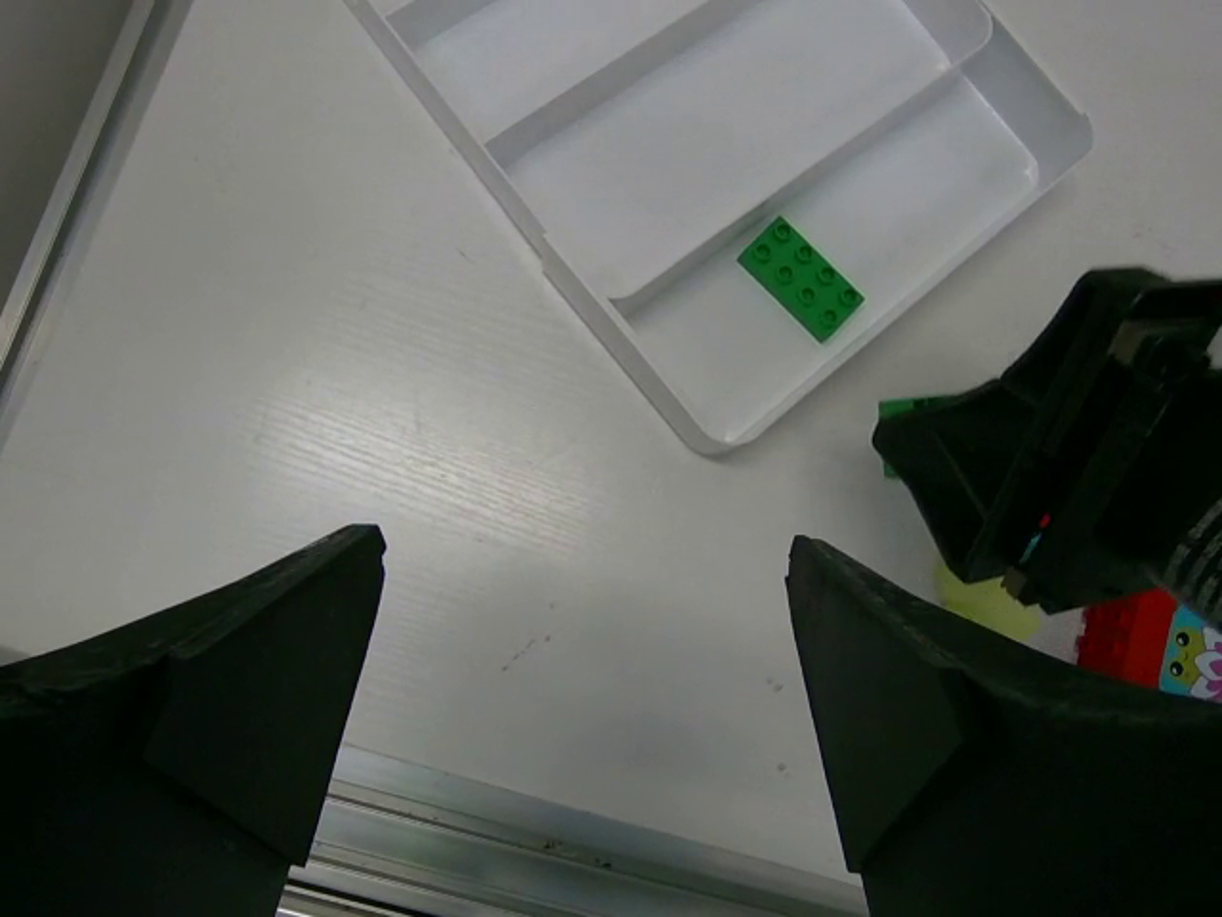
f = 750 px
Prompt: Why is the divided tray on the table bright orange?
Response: The divided tray is actually white, not orange.

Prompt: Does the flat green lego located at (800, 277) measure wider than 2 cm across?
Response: Yes.

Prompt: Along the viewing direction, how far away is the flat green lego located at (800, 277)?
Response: About 39.0 cm.

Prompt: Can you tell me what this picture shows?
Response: Black gripper fingers reach over a white table with a white divided tray holding a green toy brick, while another black gripper and more colourful toy pieces are on the right.

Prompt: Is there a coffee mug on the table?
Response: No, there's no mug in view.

